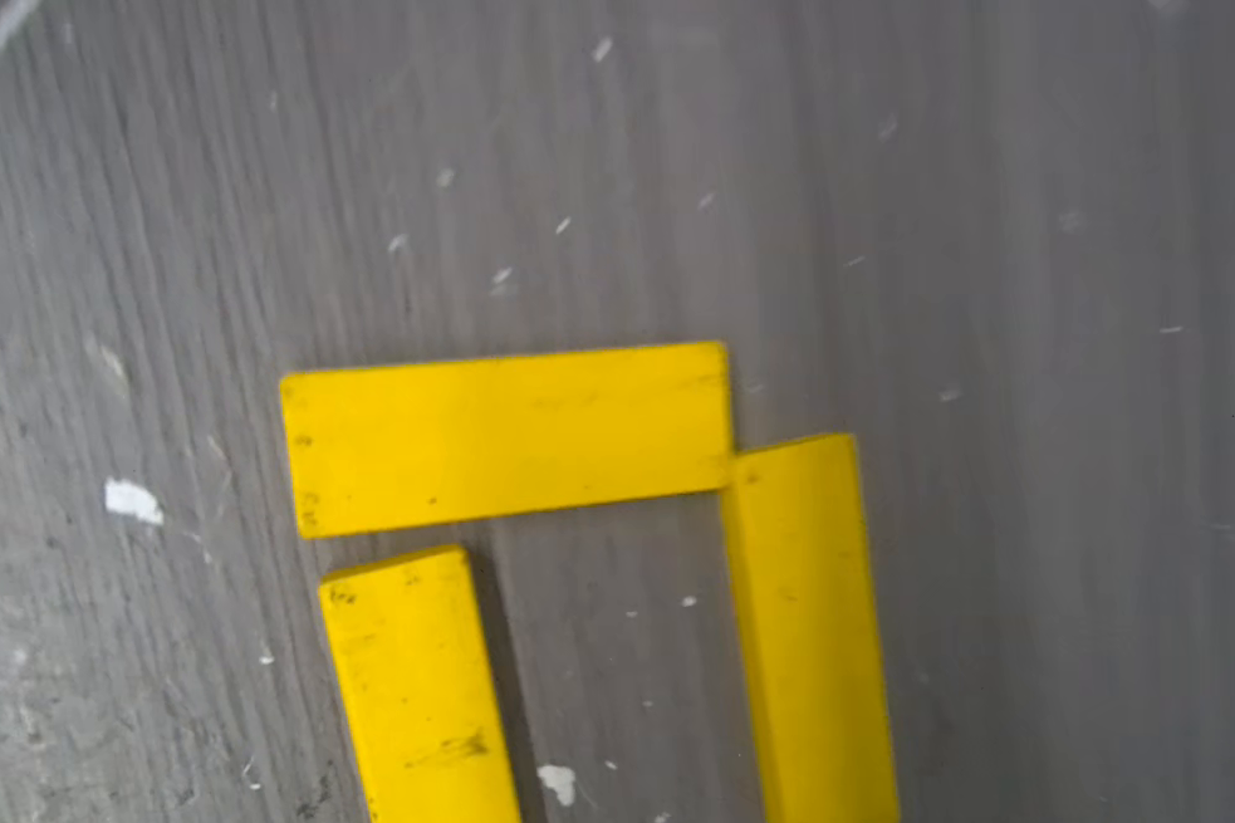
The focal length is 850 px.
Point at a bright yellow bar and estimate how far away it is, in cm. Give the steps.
Location: (421, 444)
Opposite edges: (289, 457), (729, 415)
Span in pixels = sqrt((729 - 289)^2 + (457 - 415)^2) = 442 px
Real span: about 8.2 cm
Depth = focal length * real span / span in pixels = 850 * 8.2 / 442 = 15.8 cm
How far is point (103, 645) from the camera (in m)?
0.16
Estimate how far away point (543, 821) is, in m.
0.18
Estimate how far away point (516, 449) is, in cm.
15.9
